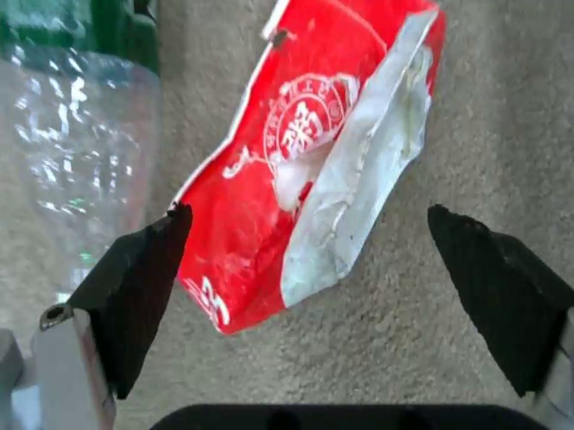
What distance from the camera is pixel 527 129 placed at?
173 mm

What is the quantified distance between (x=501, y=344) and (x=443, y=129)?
0.369ft

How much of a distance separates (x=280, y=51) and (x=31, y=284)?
6.75 inches

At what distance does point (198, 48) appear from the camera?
16.4 centimetres

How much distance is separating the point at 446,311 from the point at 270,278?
0.115m

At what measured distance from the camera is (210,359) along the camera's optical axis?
17.1 cm

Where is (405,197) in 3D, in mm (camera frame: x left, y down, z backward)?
(-70, -9, -172)

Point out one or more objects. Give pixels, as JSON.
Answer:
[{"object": "packet", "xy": [311, 156]}]

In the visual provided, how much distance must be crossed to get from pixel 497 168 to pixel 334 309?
0.385ft

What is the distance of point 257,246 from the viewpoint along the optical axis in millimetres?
133

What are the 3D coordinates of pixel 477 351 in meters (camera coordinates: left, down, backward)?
(-0.116, 0.062, -0.177)

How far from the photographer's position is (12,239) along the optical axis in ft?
0.540

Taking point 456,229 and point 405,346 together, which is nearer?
point 456,229

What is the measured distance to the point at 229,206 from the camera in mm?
136

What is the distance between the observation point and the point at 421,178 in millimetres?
172

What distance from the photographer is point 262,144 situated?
0.451ft
